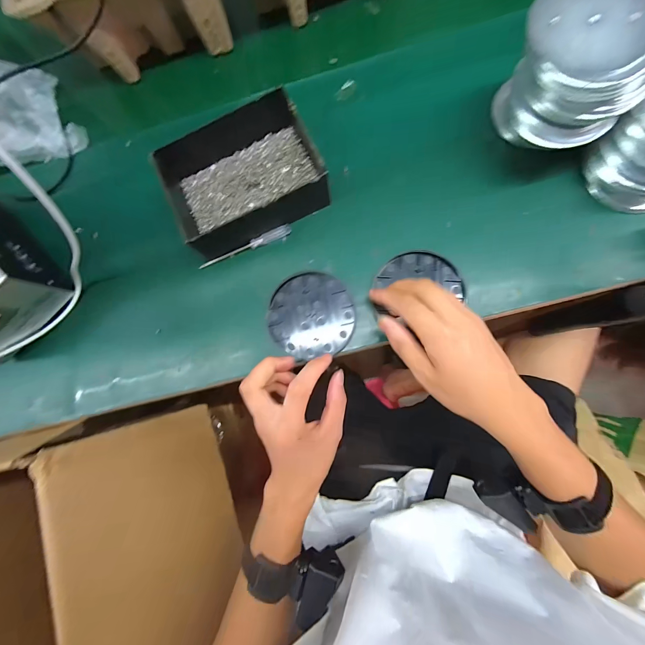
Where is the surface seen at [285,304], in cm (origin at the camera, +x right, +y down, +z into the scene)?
(-4.2, -2.0, 33.0)

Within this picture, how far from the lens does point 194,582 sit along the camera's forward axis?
0.347 m

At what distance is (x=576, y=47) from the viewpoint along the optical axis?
23.1cm

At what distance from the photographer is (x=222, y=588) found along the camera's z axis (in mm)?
358

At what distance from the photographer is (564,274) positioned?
36.1 cm

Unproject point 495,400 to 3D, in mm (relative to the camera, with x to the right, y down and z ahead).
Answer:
(139, 62, 232)

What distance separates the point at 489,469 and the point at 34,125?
2.439 feet

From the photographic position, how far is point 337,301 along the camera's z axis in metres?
0.324

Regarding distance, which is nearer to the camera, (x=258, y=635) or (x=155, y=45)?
(x=258, y=635)

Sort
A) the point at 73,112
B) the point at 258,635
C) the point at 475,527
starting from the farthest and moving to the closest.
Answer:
the point at 73,112
the point at 475,527
the point at 258,635

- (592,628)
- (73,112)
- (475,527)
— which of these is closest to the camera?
(592,628)

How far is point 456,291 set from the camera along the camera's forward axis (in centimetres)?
31.4

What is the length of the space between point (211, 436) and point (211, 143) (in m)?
0.383

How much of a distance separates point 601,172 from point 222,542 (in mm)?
614

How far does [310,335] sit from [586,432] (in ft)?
2.543

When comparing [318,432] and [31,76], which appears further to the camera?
[31,76]

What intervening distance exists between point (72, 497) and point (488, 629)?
1.257 ft

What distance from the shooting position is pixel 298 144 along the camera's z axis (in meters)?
0.339

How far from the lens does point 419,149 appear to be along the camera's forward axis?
0.347 meters

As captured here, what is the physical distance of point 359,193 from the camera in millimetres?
341

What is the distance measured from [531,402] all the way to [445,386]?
2.55 inches

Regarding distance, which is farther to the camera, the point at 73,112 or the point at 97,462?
the point at 73,112

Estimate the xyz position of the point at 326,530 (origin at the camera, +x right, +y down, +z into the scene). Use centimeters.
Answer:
(0.5, 29.6, 41.0)
